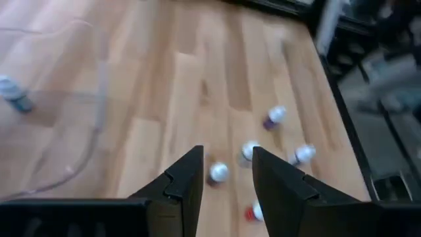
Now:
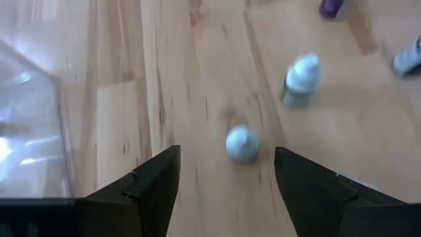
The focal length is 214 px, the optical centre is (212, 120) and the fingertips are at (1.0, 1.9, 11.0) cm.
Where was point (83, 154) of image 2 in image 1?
[115, 156]
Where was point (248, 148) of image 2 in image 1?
[225, 174]
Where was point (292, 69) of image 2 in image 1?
[246, 145]
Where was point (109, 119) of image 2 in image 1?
[138, 139]
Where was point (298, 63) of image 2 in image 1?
[249, 143]
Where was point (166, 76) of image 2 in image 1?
[179, 126]
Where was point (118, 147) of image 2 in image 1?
[140, 159]
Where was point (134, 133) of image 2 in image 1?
[153, 153]
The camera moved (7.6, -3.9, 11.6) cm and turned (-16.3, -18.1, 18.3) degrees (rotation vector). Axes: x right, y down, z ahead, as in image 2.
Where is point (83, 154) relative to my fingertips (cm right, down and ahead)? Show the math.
In image 1: (115, 156)
Lens distortion: small
Corrected for the turn = (115, 156) rotated by (16.3, 18.1, -18.3) degrees = (194, 110)
Disparity in x = 194 - 83 = 111 px
Pixels from centre = 194 - 212 = -18 px
Depth = (focal length * move right - pixels from centre * move ahead) / disparity = (214 * 7.6 - (-18) * 11.6) / 111 = (1626.4 - (-208.8)) / 111 = 1835.2 / 111 = 16.5 cm
Right of the camera = (x - centre x) * depth / focal length = (83 - 212) * 16.5 / 214 = -9.9 cm
Down from the camera = (y - centre y) * depth / focal length = (154 - 120) * 16.5 / 214 = 2.6 cm
From the fingertips = (right, down, depth) - fingertips = (-9.9, 2.6, 16.5) - (1.0, 1.9, 11.0) = (-10.9, 0.7, 5.5) cm
Is that point where the fingertips would close? no
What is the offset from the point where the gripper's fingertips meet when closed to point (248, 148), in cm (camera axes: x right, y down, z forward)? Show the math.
In image 1: (225, 174)
Lens distortion: small
Corrected for the turn = (225, 174) rotated by (16.3, 18.1, -18.3) degrees = (302, 96)
Disparity in x = 302 - 248 = 54 px
Pixels from centre = 302 - 212 = 90 px
Depth = (focal length * move right - pixels from centre * move ahead) / disparity = (214 * 7.6 - 90 * 11.6) / 54 = (1626.4 - 1044) / 54 = 582.4 / 54 = 10.8 cm
Right of the camera = (x - centre x) * depth / focal length = (248 - 212) * 10.8 / 214 = 1.8 cm
Down from the camera = (y - centre y) * depth / focal length = (148 - 120) * 10.8 / 214 = 1.4 cm
From the fingertips = (right, down, depth) - fingertips = (1.8, 1.4, 10.8) - (1.0, 1.9, 11.0) = (0.8, -0.5, -0.2) cm
Is that point where the fingertips would close? yes
